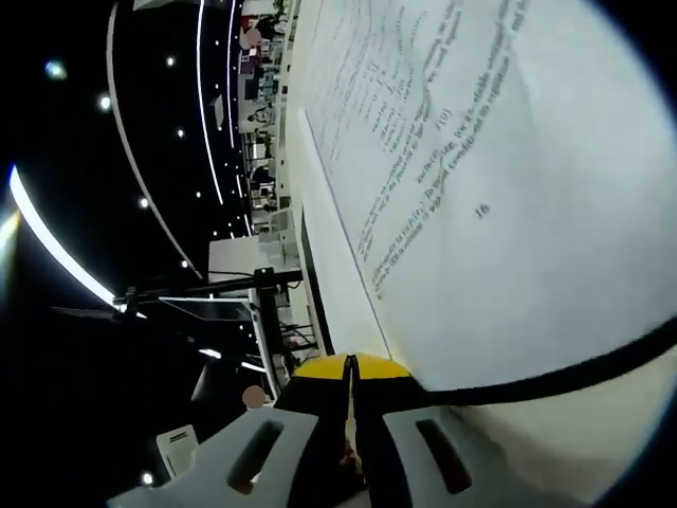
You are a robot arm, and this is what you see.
What's the distance from my viewpoint to pixel (x=376, y=303)? Reply in plain English.
Answer:
Relative to the camera, pixel (x=376, y=303) sits at a depth of 10.8cm.
Which is nearer in depth, pixel (x=326, y=225) or pixel (x=379, y=247)? Reply in plain English.
Answer:
In the comparison between pixel (x=326, y=225) and pixel (x=379, y=247), the closer to the camera is pixel (x=379, y=247).
In three-dimensional space, how far apart are pixel (x=396, y=241) and pixel (x=208, y=369)? Reply in plain English.
Answer:
Straight-line distance, pixel (x=396, y=241) to pixel (x=208, y=369): 188.9cm.
Please report the distance between the lens and pixel (x=396, y=241). Reply in plain English.
Answer:
From the lens, pixel (x=396, y=241) is about 8.0cm away.
